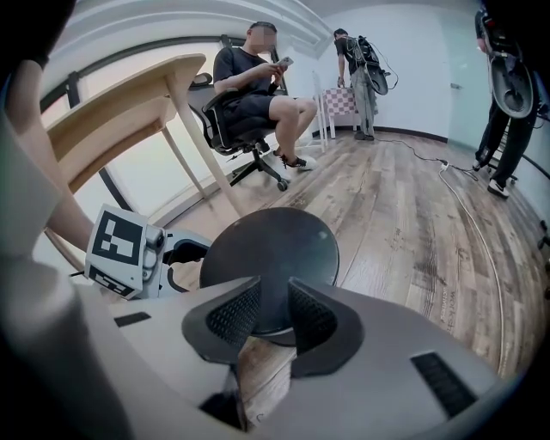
### Which has the larger distance to the camera, the surface at (x=377, y=238) or the surface at (x=332, y=114)?
A. the surface at (x=332, y=114)
B. the surface at (x=377, y=238)
A. the surface at (x=332, y=114)

### Which object has the greater depth, the surface at (x=341, y=238) or the surface at (x=316, y=155)?
A. the surface at (x=341, y=238)
B. the surface at (x=316, y=155)
B. the surface at (x=316, y=155)

### Can you estimate how far the surface at (x=332, y=114) is from the surface at (x=176, y=290)?
A. 138.0 cm
B. 230.2 cm
B. 230.2 cm

### What depth would a depth sensor at the camera report for the surface at (x=354, y=126)?
A. 455.0 cm
B. 94.4 cm
C. 207.2 cm
C. 207.2 cm

### How far apart are the surface at (x=377, y=238) and the surface at (x=354, y=126) in real space, point to point?
A. 398.4 cm
B. 196.6 cm
C. 279.8 cm
C. 279.8 cm

### Depth of the surface at (x=176, y=290) from the viewer?
A. 13.1 cm
B. 28.8 cm
C. 6.0 cm
D. 63.3 cm
A. 13.1 cm

